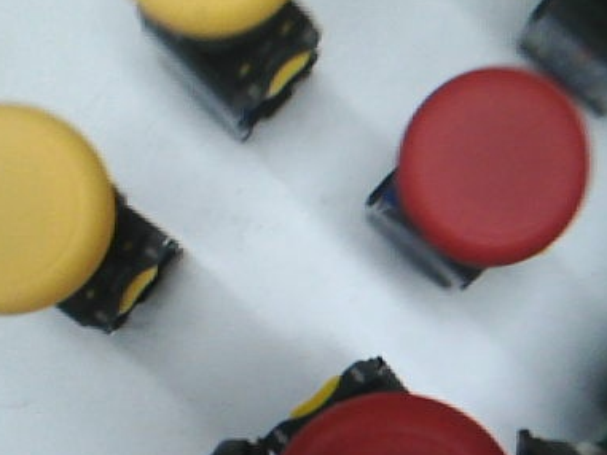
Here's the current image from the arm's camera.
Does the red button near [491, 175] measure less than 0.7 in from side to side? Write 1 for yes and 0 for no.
0
